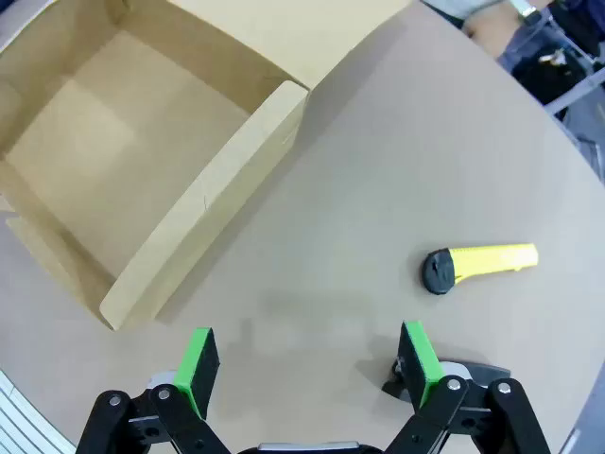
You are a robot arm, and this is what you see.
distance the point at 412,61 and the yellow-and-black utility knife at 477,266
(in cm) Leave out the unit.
21.7
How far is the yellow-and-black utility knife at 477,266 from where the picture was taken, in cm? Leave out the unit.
27.6
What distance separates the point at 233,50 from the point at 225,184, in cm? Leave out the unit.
10.5
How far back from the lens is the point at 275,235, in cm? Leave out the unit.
26.7
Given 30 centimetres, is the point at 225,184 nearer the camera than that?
yes
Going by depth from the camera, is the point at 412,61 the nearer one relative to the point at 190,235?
no
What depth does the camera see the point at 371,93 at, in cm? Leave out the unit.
30.0
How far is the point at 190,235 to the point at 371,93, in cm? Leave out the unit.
21.6
